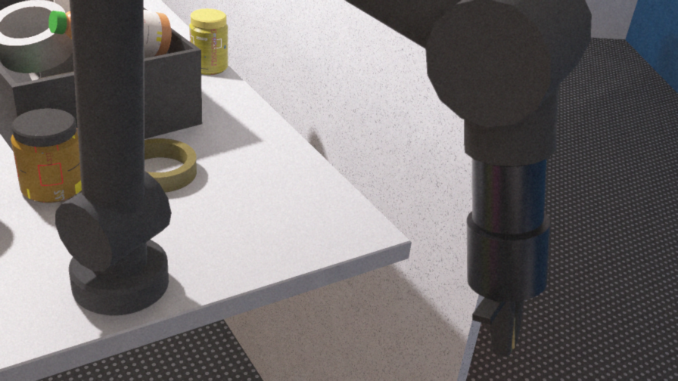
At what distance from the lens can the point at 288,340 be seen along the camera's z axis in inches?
67.67

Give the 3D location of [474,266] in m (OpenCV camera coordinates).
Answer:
(0.095, 0.053, 0.522)

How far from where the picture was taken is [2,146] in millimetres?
1028

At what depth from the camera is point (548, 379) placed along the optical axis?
202.4 centimetres

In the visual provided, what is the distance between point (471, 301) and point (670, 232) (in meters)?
1.870

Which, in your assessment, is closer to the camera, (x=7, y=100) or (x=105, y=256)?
(x=105, y=256)

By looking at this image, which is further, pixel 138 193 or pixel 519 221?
pixel 138 193

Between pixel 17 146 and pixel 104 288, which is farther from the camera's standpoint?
pixel 17 146

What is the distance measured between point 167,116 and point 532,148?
721 millimetres

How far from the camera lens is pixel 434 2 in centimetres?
45.0

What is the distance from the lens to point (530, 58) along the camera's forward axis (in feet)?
1.376

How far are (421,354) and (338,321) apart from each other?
276 millimetres

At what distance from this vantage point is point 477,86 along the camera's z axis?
1.458 feet

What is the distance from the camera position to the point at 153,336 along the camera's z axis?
0.784m

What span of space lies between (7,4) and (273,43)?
1.539 ft

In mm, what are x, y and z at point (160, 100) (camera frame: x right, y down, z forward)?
(-252, -127, 1061)

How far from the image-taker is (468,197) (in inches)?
40.41
